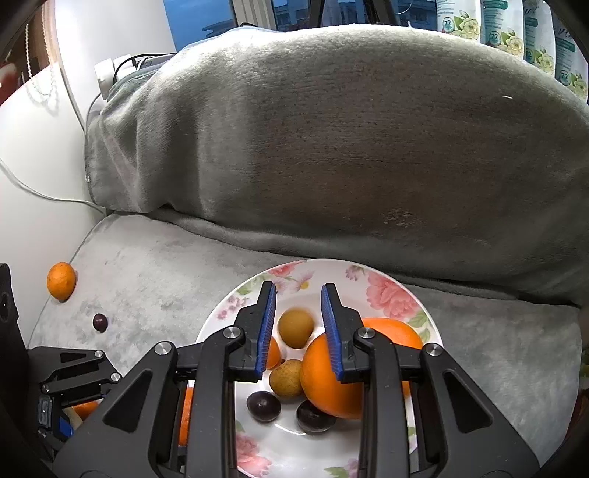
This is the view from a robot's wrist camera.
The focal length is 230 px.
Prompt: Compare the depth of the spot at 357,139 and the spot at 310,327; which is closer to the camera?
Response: spot at 357,139

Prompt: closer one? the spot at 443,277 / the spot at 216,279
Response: spot at 443,277

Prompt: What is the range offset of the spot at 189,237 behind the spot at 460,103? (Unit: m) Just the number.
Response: 0.194

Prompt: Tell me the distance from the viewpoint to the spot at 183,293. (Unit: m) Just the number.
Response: 0.214

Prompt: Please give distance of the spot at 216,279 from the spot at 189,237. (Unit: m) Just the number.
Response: 0.087

